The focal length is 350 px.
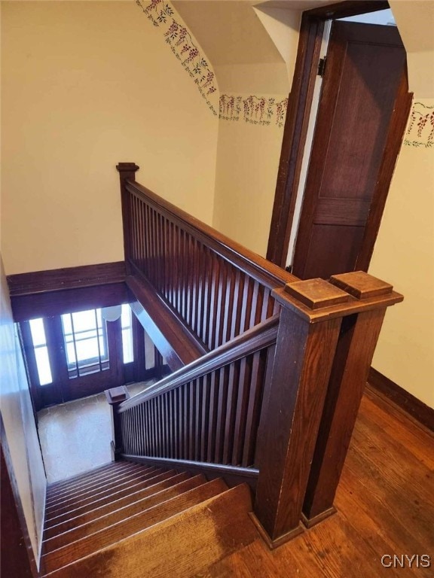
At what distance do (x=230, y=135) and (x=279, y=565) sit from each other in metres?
3.00

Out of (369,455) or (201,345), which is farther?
(201,345)

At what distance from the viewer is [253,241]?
3.03 m

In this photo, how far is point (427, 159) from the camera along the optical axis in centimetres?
167

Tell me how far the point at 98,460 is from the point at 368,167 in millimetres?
4146

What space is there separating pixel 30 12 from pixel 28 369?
3.57 metres

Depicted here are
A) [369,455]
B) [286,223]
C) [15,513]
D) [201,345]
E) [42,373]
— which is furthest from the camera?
[42,373]

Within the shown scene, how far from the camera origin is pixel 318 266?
2.82m

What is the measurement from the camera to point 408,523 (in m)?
1.37

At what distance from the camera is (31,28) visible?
2402 mm

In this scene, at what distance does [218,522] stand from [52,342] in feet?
12.9

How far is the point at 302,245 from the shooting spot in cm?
274

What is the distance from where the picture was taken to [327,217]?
266 cm

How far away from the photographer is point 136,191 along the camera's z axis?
273 cm

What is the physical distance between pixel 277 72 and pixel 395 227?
4.57 feet

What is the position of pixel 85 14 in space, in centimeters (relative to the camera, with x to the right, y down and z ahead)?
(-93, -194, 250)

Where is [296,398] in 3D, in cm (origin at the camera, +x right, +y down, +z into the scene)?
(23, 31, 101)

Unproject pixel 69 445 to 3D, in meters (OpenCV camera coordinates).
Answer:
(-1.82, 1.94, 4.38)

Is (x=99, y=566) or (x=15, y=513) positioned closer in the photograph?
(x=15, y=513)

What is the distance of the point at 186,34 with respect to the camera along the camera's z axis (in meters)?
2.84

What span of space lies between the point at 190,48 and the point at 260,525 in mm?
3278

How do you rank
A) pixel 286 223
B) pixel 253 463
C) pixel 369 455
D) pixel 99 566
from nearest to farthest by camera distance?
1. pixel 99 566
2. pixel 253 463
3. pixel 369 455
4. pixel 286 223

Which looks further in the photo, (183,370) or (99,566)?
(183,370)
